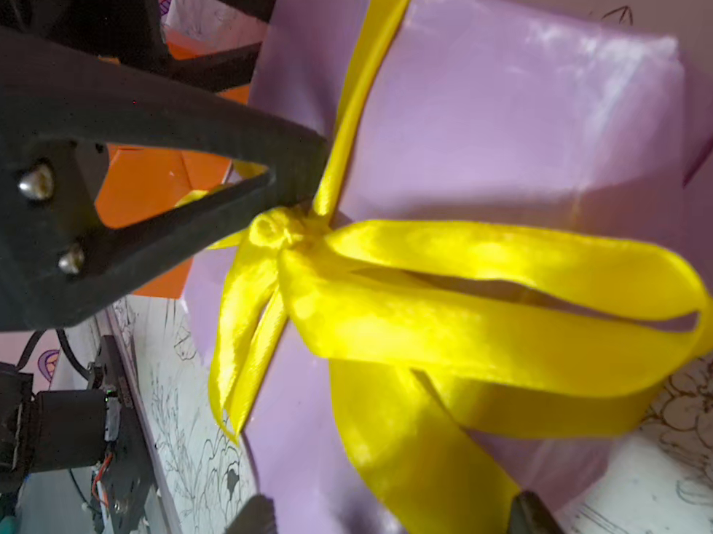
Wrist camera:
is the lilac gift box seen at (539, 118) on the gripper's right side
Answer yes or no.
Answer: Yes.
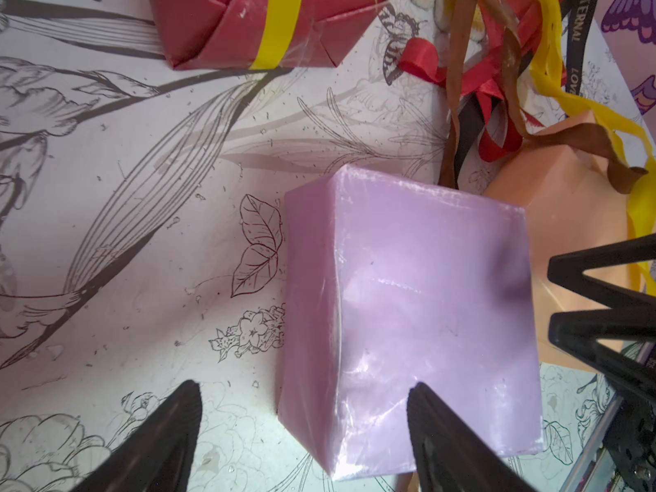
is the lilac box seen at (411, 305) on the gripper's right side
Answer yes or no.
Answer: Yes.
